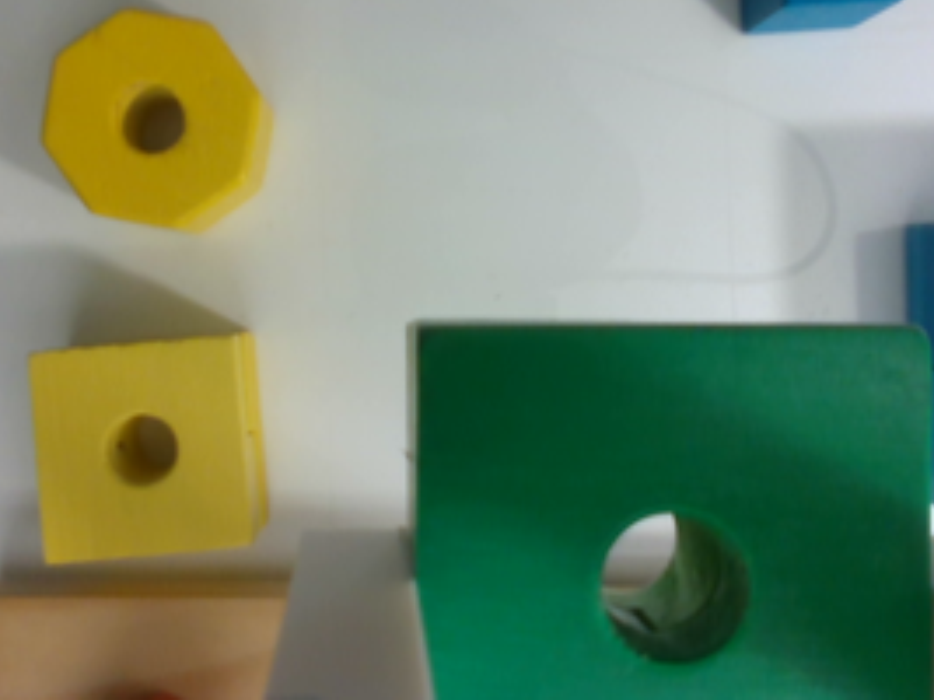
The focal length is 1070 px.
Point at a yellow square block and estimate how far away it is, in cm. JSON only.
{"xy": [148, 446], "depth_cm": 28.2}
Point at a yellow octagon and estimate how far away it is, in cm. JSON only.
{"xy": [159, 127], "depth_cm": 27.9}
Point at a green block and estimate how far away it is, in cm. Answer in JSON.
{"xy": [543, 474], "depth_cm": 5.7}
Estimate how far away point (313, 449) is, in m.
0.284
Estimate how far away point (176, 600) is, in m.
0.265
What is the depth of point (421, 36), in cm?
28.2
